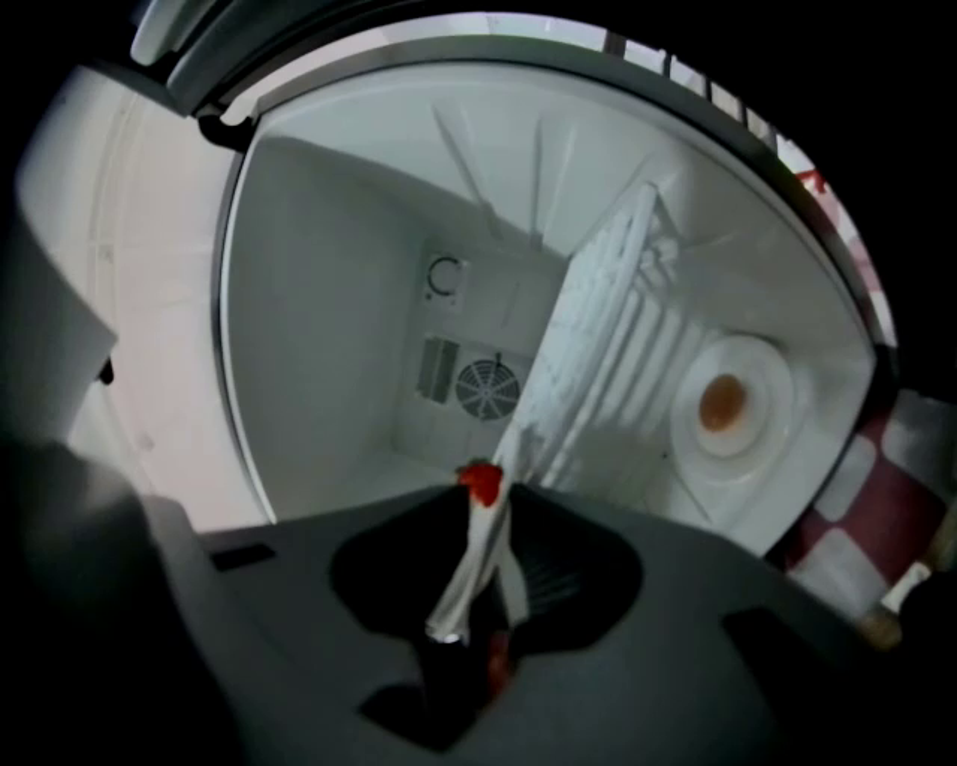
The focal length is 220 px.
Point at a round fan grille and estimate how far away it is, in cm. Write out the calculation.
Location: (486, 386)
Edge pixels: (488, 359), (488, 419)
Size in pixels = 419 − 359 = 60 px
Real size ≈ 7.8 cm
Distance = focal length × real size / size in pixels = 220 × 7.8 / 60 = 28.6 cm
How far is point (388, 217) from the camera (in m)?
0.17
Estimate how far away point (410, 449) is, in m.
0.34
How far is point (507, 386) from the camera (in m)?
0.27
